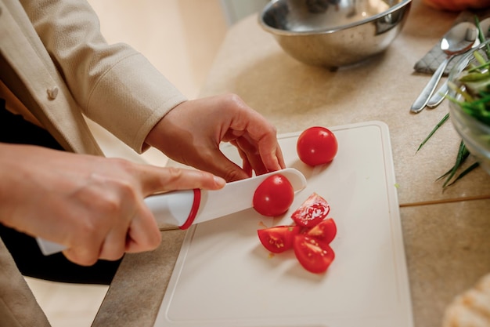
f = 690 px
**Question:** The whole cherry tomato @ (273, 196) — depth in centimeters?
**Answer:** about 65.1 centimeters

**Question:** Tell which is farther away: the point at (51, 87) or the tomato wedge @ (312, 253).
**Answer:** the point at (51, 87)

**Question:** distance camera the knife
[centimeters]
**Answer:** about 64.8 centimeters

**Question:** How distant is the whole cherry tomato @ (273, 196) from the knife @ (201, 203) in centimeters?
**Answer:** about 6.8 centimeters

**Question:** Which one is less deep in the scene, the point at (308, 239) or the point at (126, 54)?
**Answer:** the point at (308, 239)

